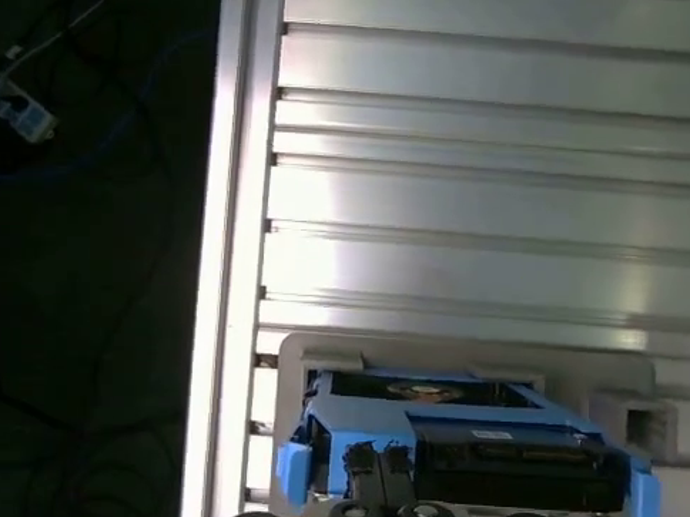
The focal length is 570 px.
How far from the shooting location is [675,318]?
328mm

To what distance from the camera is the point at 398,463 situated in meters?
0.151

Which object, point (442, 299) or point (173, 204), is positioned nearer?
point (442, 299)

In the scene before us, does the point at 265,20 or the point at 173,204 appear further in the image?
the point at 173,204

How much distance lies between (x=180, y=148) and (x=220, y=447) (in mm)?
920

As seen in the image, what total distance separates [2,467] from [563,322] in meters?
1.201

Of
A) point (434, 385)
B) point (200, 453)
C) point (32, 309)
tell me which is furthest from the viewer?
point (32, 309)

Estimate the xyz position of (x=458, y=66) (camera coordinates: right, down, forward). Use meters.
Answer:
(0.067, -0.114, 0.334)

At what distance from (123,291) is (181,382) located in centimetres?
21.8

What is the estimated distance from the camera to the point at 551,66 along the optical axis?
1.096ft

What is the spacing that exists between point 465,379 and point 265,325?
11.7 centimetres

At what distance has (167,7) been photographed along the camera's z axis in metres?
1.154

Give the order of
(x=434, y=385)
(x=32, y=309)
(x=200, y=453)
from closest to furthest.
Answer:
(x=434, y=385) < (x=200, y=453) < (x=32, y=309)

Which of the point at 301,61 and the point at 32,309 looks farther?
the point at 32,309

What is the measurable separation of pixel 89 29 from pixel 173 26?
0.569 feet

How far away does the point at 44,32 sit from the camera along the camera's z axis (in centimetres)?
114.7

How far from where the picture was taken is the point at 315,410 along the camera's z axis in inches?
7.97

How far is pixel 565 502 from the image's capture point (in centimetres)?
17.3

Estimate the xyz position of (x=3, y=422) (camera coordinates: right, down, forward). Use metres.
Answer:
(-0.689, 0.331, 1.117)

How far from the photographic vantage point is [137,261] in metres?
1.131

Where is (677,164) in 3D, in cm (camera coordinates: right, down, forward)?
(19.6, -5.5, 33.2)

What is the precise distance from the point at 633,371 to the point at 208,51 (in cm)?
106.1

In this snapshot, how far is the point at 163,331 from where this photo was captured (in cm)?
112.6
